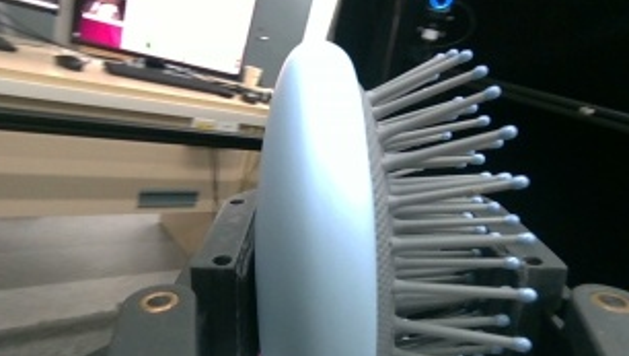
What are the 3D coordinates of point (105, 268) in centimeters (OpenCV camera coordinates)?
(-79.6, 34.6, 167.5)

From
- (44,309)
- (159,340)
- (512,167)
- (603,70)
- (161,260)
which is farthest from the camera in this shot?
(161,260)

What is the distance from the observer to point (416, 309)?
8.6cm

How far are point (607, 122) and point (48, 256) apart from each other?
1.83 metres

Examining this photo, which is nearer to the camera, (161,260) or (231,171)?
(231,171)

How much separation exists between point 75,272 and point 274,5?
3873 millimetres

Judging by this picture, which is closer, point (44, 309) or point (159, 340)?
point (159, 340)

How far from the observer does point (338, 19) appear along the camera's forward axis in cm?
141.4

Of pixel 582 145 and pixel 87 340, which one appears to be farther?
pixel 87 340

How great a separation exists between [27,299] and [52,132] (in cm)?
77.4

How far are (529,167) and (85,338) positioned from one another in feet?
4.51

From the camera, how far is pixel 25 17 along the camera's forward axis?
154.7 cm

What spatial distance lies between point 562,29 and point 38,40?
165.1 cm

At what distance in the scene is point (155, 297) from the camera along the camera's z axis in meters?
0.07

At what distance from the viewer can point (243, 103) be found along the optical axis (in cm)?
162.3

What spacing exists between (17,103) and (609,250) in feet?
4.86

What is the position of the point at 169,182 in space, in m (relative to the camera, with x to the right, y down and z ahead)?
(-0.490, 0.015, 1.507)

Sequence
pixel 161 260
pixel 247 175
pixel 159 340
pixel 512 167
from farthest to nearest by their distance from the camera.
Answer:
pixel 161 260 > pixel 247 175 > pixel 512 167 > pixel 159 340

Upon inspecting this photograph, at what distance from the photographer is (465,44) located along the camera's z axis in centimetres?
138.1

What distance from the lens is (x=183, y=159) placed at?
1502 mm

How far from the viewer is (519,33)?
1.25 meters

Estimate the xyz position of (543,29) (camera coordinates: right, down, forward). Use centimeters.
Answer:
(60.8, -39.2, 120.1)

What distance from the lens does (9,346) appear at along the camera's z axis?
1.21 meters
